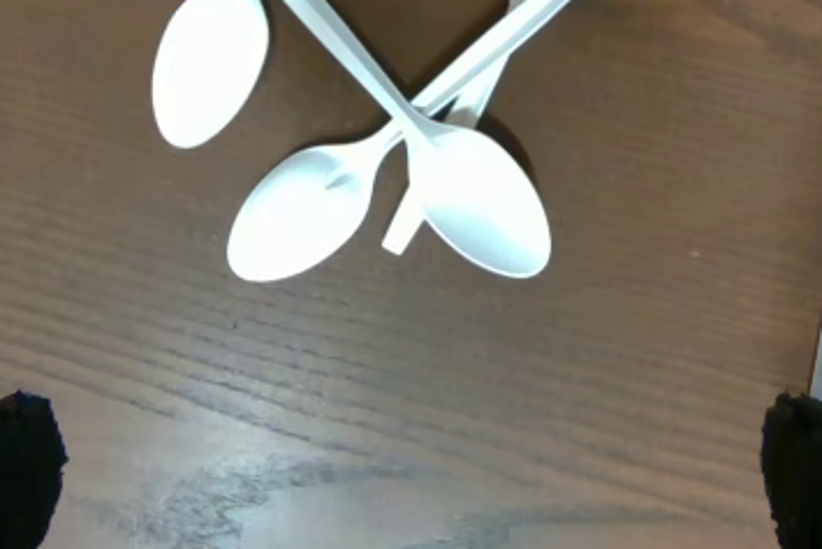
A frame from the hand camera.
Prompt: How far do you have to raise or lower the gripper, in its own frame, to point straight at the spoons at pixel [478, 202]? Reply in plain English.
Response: The TCP, moving up or down in the end effector's frame to center on the spoons at pixel [478, 202], needs to go 2.2 in down.

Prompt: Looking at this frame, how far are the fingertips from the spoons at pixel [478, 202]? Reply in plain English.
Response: The distance separating the spoons at pixel [478, 202] from the fingertips is 6.9 in.

